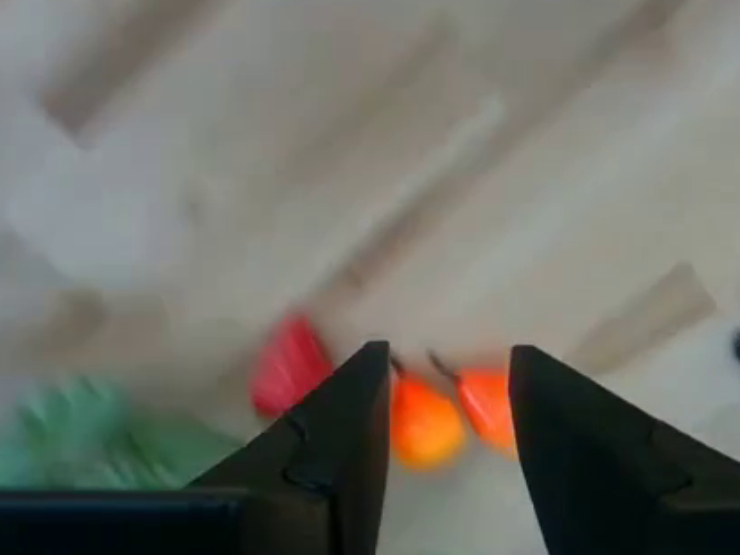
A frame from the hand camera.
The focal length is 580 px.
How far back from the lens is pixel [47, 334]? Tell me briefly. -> Depth: 22.1 cm.
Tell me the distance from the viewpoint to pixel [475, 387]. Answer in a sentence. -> It's about 23.2 cm away.
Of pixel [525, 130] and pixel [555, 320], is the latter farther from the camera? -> yes
